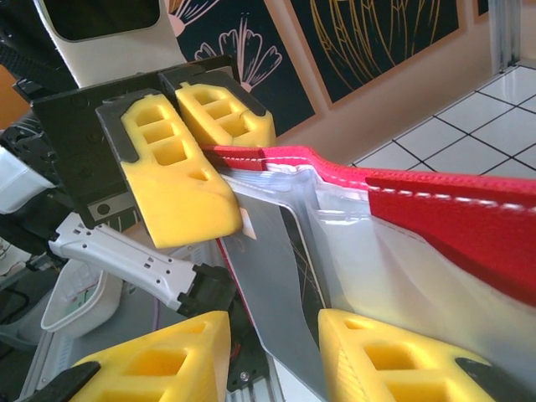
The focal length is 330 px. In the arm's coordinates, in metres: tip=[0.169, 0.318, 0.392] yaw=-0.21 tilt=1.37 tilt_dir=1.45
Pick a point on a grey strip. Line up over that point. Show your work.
Grey strip: pixel (268, 268)
Going straight down, the gripper lands at: (305, 360)
Error right in the image ≈ 0.000 m
Error up in the image ≈ 0.017 m
Image right, in the arm's axes = (cos(yaw), sin(yaw)) = (cos(-0.21), sin(-0.21)) = (0.978, -0.208)
Image up, in the arm's axes = (-sin(yaw), cos(yaw)) = (0.208, 0.978)
Move = error right * image right + error up * image up = 0.000 * (0.978, -0.208) + 0.017 * (0.208, 0.978) = (0.004, 0.017) m
Target = tip + move = (0.169, 0.318) + (0.004, 0.017) = (0.173, 0.335) m
Length of the move = sqrt(0.004^2 + 0.017^2) = 0.017 m
Lined up to begin with (within 0.02 m)? 0.017 < 0.02, so yes
